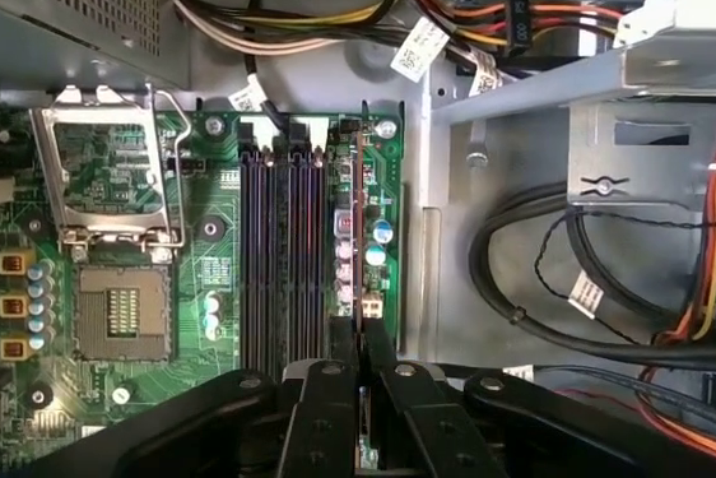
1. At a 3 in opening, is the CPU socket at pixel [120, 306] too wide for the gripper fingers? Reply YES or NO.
NO
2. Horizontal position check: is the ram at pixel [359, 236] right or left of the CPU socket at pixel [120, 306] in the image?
right
